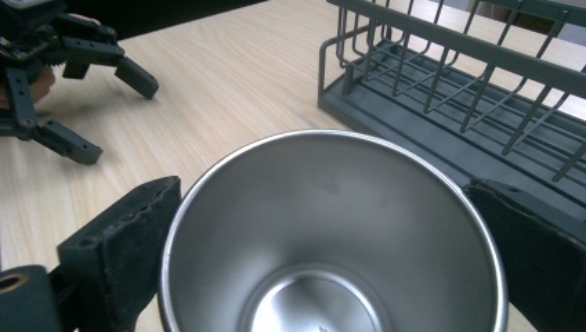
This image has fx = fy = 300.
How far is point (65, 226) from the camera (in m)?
0.20
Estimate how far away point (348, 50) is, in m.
0.37
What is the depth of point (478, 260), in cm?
7.0
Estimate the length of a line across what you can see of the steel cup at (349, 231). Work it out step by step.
True size ≈ 7.4 cm
Edges: (170, 231), (488, 231)
Size in pixels = 488 − 170 = 318 px
